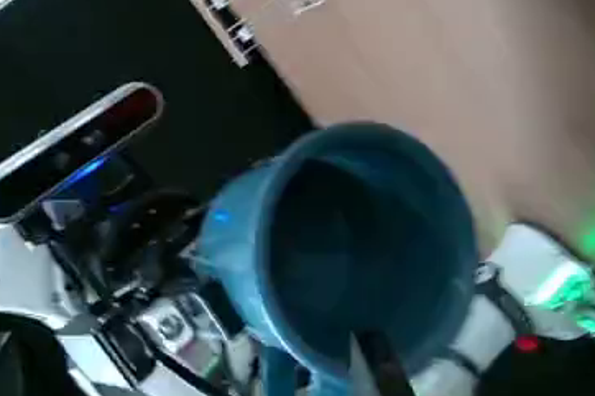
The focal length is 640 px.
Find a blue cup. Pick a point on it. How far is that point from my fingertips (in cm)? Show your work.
Where the fingertips would meet: pixel (189, 342), depth ≈ 15.6 cm
Blue cup: pixel (337, 240), depth ≈ 23.5 cm
Ahead = object depth - fingertip depth = 23.5 - 15.6 = 7.9 cm
Right of the fingertips ≈ 5.0 cm
Down from the fingertips ≈ -1.0 cm
Straight-line distance = √(ahead² + right² + down²) = √(7.9² + 5.0² + (-1.0)²) = 9.4 cm
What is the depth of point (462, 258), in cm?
20.2
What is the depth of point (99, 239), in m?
0.332
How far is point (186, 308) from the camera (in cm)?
28.7
